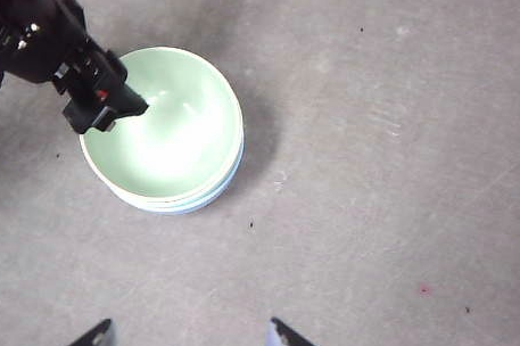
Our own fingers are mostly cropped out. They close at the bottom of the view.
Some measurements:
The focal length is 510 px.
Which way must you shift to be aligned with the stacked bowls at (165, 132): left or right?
Left.
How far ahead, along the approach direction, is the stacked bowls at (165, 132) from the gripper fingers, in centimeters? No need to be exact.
39 cm.
